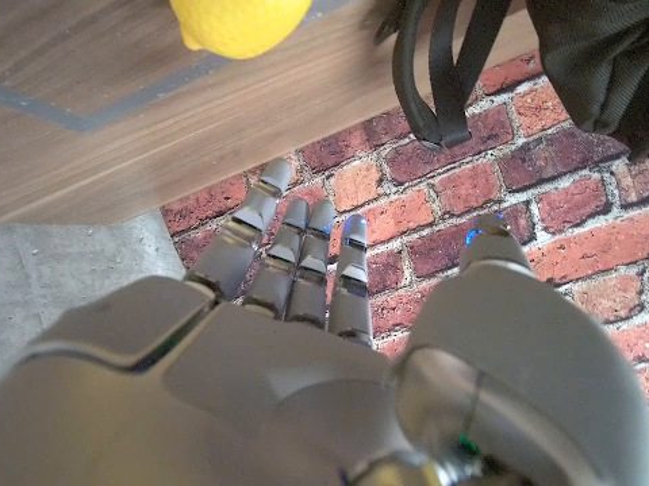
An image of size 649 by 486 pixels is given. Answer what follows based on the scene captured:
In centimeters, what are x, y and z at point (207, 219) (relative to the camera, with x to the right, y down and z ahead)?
(-20.4, -3.8, 53.7)

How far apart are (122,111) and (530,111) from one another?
508 mm

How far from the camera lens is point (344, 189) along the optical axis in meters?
0.50

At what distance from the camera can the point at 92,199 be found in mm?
399

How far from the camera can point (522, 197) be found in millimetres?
439

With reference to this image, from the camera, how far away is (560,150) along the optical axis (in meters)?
0.43

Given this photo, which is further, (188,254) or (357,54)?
(188,254)

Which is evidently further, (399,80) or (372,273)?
(372,273)

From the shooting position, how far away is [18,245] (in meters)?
0.39

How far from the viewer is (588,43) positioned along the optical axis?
167mm

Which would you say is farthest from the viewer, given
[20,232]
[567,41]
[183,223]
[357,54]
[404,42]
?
[183,223]

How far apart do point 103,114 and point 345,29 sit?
210 mm

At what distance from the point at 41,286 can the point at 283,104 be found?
378mm

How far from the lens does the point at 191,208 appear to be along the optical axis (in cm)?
53.9

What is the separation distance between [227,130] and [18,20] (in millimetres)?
193

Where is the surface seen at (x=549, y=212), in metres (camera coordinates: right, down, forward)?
(0.333, -0.041, 0.431)

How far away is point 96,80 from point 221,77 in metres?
0.09

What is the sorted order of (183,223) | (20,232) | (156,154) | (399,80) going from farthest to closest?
(183,223) > (20,232) > (156,154) > (399,80)

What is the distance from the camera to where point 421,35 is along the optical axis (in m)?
0.27

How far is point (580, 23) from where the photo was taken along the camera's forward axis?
15.7 cm

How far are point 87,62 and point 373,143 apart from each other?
366 millimetres

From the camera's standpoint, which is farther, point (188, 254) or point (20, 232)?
point (188, 254)

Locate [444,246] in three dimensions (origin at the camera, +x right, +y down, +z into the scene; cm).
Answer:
(19.2, 0.5, 47.1)
